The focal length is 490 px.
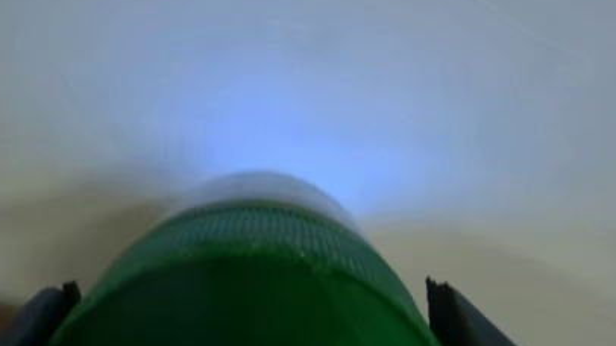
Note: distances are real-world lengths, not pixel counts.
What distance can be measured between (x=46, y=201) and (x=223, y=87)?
0.454 feet

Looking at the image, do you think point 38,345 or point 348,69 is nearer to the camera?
point 38,345

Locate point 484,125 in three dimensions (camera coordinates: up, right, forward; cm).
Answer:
(2.0, 7.0, 20.9)

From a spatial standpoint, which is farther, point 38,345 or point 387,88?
point 387,88

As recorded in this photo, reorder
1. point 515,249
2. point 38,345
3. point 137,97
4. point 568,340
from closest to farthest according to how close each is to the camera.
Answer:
point 38,345
point 137,97
point 515,249
point 568,340

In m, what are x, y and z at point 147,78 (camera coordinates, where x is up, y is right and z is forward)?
(0.043, -0.072, 0.212)

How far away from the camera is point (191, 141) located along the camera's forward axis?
0.230m

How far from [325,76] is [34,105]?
5.72 inches

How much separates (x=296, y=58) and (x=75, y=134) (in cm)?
12.2

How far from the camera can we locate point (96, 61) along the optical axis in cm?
20.9

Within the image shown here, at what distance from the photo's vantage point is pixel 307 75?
0.203 meters

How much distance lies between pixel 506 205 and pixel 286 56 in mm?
118

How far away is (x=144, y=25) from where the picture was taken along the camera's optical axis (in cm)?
19.7

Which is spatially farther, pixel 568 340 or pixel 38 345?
pixel 568 340

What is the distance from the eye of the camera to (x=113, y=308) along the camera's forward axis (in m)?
0.067

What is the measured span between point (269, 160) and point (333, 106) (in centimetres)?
4.1

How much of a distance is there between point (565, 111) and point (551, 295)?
0.340 ft

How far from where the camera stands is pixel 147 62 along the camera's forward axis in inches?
8.16

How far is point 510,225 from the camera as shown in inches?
9.38

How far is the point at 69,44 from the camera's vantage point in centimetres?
20.6

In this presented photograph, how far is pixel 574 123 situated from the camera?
204mm

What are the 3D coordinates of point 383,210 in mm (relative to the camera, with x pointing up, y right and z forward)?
(-17, 34, 241)

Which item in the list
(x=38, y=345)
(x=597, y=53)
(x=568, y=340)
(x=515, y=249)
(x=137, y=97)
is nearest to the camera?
(x=38, y=345)
